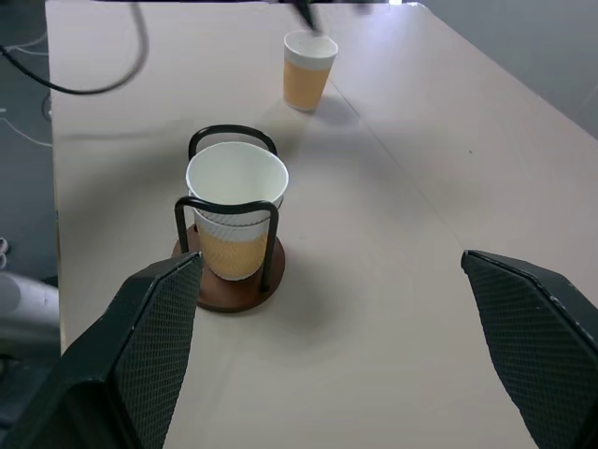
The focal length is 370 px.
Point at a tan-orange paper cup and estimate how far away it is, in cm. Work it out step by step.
Location: (310, 51)
Edge pixels: (284, 70), (329, 71)
Span in the image = sqrt((329 - 284)^2 + (71 - 70)^2) = 45 px
True span: about 5.9 cm
Distance = focal length * true span / span in the image = 370 * 5.9 / 45 = 48.5 cm
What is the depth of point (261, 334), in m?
0.304
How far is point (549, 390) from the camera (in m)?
0.068
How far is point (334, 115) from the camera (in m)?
0.519
